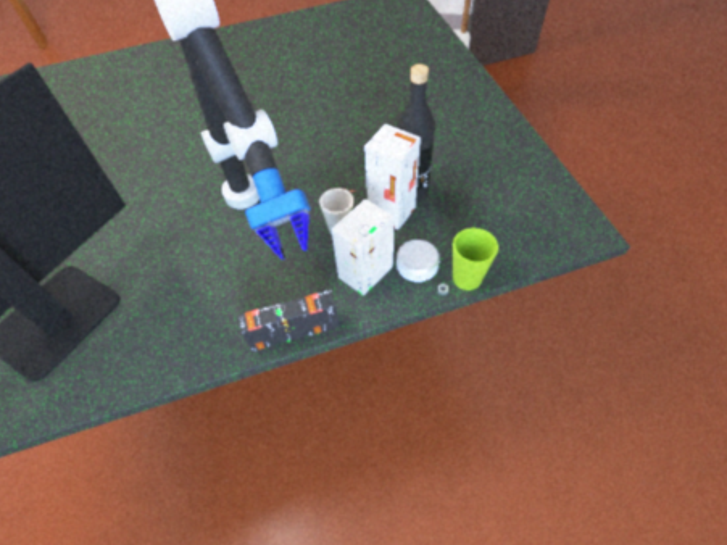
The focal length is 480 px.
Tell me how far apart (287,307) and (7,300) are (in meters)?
0.474

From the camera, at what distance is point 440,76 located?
4.459ft

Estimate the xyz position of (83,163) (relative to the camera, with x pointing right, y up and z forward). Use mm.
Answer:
(-500, 193, 871)

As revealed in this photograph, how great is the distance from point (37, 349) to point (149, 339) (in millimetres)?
207

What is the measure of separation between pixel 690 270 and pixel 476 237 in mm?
1551

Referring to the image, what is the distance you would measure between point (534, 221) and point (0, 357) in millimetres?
1102

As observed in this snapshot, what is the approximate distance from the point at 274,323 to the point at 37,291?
0.432 metres

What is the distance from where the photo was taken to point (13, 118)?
743 millimetres

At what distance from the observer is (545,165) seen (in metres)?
1.148

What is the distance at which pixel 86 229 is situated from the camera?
0.930m

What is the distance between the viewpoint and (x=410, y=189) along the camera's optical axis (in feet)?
3.303

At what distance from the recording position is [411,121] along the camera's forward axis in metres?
0.931

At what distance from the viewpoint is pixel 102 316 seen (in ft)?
3.104

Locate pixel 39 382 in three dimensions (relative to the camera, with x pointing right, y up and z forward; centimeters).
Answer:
(-59.8, -20.5, 88.0)

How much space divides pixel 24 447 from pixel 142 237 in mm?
464

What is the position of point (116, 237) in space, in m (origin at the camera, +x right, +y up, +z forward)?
(-0.546, 0.076, 1.073)

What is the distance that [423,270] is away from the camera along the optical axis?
3.111ft

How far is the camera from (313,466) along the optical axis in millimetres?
1592
